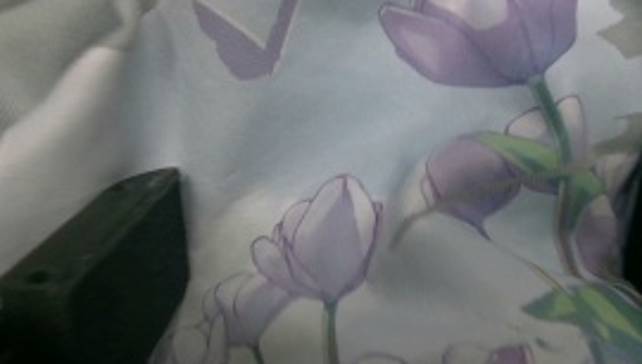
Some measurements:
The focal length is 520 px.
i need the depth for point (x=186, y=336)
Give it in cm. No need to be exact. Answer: Somewhere near 10 centimeters.
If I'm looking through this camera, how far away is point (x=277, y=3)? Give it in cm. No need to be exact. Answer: Close to 10 centimeters.
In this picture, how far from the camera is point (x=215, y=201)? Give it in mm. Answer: Depth: 107 millimeters.
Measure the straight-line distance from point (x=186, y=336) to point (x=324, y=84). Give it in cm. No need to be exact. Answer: ~6 centimeters
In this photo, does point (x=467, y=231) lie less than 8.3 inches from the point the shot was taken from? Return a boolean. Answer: true
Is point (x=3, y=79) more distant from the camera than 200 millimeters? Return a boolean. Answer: false
